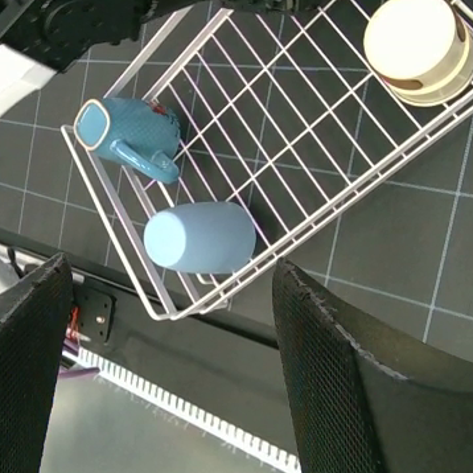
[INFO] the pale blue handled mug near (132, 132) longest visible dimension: 11.8 centimetres
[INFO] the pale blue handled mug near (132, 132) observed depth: 55.5 centimetres
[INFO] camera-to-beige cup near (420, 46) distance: 37.3 centimetres
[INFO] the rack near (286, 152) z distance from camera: 57.1 centimetres
